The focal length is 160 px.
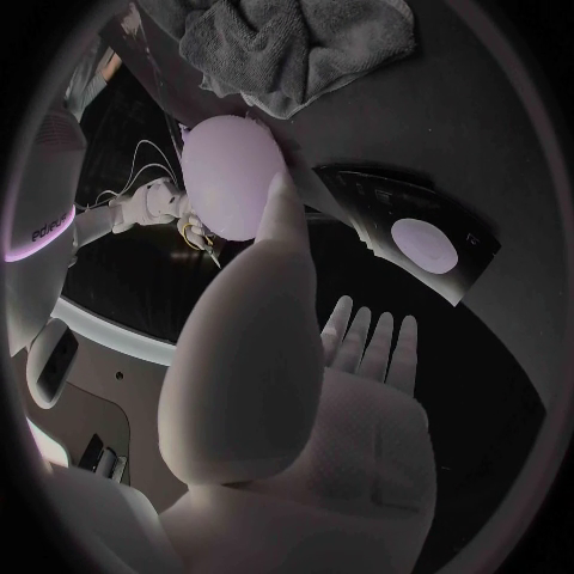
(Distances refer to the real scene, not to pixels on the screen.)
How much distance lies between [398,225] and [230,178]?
21.6cm

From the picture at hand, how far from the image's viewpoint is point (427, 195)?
0.312ft

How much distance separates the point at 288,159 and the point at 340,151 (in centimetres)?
13.6

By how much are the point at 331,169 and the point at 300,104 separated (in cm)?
7.9

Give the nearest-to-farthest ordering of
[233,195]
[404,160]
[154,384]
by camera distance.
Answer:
[404,160] → [233,195] → [154,384]

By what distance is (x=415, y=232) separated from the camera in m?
0.14

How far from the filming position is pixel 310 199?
0.37 metres

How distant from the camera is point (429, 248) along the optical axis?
0.14 meters

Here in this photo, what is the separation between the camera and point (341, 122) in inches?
4.47

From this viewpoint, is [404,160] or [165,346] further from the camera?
[165,346]

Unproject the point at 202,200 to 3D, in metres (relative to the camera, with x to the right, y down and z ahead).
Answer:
(-0.122, -0.099, 0.201)

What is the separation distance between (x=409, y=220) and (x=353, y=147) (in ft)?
0.27

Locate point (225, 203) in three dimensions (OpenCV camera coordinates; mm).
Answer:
(-88, -93, 207)

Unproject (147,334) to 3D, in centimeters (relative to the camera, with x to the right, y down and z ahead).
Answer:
(-147.8, 40.0, 130.0)

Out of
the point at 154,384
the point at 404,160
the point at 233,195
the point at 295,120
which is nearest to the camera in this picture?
the point at 404,160

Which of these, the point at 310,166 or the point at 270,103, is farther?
the point at 310,166

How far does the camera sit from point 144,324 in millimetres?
1249

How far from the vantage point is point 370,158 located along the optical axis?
127mm

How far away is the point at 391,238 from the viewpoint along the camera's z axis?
193 millimetres

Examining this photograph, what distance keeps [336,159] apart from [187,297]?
1.65 metres

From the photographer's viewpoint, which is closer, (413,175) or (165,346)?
(413,175)

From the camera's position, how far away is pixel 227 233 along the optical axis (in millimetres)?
244

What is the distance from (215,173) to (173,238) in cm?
131.6
